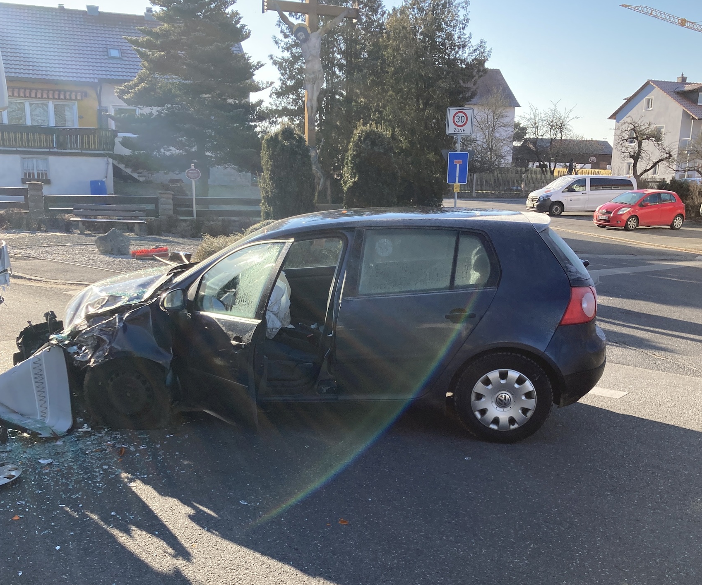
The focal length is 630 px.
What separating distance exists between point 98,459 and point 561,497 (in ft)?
9.64

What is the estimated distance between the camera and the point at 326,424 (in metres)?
4.88

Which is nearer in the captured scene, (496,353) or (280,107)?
(496,353)

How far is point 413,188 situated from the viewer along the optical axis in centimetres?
1569

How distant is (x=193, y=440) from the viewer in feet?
14.8

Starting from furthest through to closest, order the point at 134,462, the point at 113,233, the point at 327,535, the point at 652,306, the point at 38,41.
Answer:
the point at 38,41 → the point at 113,233 → the point at 652,306 → the point at 134,462 → the point at 327,535

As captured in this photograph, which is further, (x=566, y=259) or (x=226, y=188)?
(x=226, y=188)

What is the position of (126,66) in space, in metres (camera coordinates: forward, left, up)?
(32.92, 11.83, 11.91)

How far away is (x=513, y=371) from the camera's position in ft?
14.5

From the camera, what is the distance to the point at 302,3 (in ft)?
44.5

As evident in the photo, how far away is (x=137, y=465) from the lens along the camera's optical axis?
4070mm

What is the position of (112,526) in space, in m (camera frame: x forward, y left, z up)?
(3.36, 1.27, -1.25)

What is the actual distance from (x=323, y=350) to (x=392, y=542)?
4.98 ft

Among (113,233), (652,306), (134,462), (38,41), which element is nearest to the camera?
(134,462)

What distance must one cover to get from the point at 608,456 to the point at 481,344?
116 centimetres

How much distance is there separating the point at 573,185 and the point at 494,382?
1082 inches

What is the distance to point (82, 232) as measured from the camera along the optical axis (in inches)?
743

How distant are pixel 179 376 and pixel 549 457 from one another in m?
2.67

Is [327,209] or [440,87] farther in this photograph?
[440,87]

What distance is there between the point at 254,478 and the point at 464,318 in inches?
69.7

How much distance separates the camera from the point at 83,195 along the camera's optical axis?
2339 centimetres

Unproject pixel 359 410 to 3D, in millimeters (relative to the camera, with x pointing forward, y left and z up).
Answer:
(5174, -69, -969)

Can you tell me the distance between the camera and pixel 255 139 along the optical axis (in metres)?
26.9
